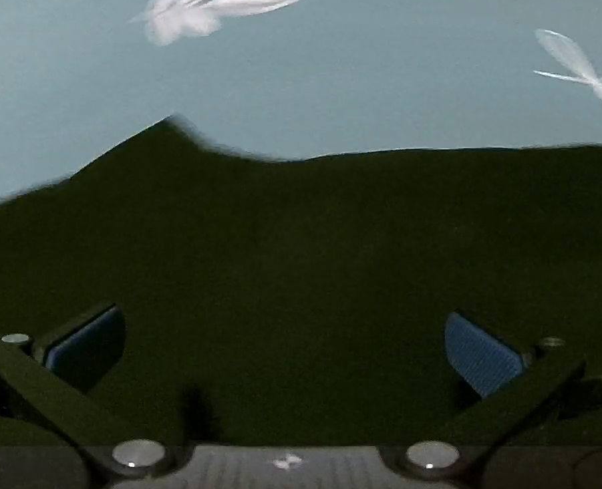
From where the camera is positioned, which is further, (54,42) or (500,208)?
(54,42)

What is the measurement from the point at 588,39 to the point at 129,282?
0.376m

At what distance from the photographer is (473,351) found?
117mm

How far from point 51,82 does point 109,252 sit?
16.4 cm

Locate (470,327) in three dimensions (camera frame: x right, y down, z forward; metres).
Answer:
(0.043, 0.022, 0.120)

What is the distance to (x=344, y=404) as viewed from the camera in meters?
0.194

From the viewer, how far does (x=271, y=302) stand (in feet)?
0.706

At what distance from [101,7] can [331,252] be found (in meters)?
0.298

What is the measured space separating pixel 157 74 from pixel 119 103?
3.4 centimetres

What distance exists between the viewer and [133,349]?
0.207m

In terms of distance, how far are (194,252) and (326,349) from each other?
76mm

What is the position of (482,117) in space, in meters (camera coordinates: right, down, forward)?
(0.112, -0.076, 0.284)

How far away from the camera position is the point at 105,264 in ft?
0.747

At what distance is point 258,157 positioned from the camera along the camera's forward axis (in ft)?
0.807

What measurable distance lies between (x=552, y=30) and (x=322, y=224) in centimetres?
26.8

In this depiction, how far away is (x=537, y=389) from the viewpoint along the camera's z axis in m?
0.078

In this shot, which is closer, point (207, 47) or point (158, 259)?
point (158, 259)

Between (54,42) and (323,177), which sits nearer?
(323,177)

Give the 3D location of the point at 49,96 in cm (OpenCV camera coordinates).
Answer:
(-17.4, -9.9, 30.2)

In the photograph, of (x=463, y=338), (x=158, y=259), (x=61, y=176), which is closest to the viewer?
(x=463, y=338)

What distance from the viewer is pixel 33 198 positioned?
0.807 feet

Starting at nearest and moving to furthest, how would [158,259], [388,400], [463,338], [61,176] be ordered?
[463,338] < [388,400] < [158,259] < [61,176]

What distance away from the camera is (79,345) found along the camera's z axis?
108 mm
